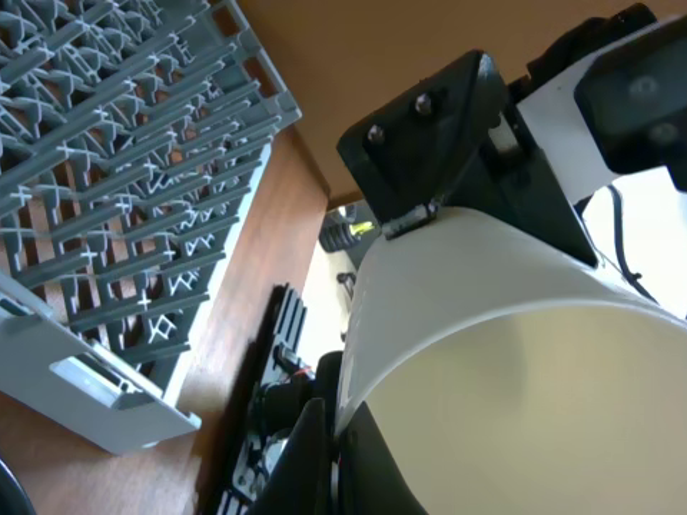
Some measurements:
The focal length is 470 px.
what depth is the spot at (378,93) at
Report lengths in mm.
Maybe 824 mm.

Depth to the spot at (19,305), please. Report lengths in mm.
Approximately 285 mm.

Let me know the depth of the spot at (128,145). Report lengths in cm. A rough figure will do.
Its depth is about 48 cm.

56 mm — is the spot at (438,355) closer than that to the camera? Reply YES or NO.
NO

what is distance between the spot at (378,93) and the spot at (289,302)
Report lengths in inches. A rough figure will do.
Looks like 16 in.

